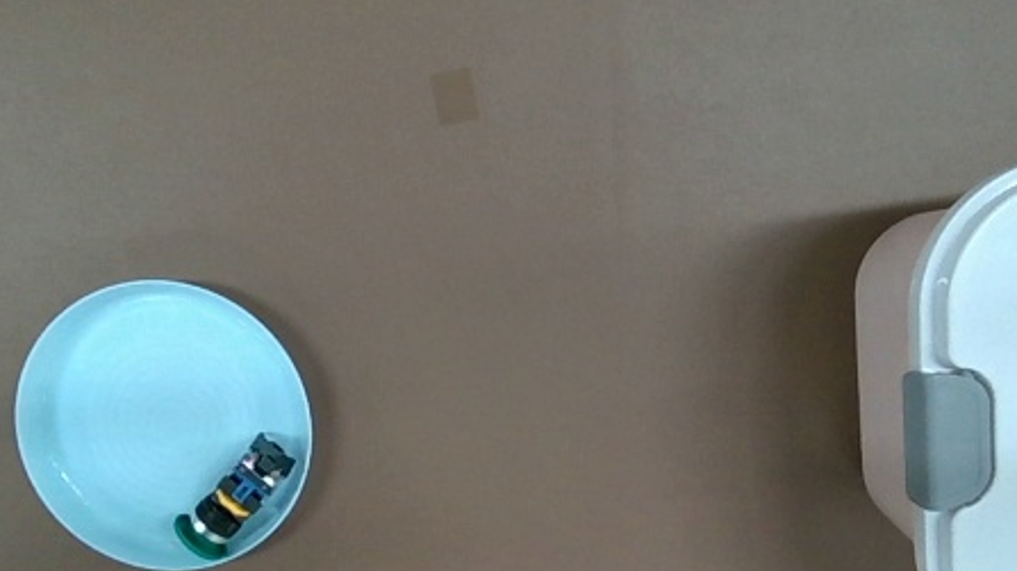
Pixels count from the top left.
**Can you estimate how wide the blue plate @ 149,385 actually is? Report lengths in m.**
0.185 m.

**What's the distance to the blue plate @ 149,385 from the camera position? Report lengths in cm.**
56.0 cm.

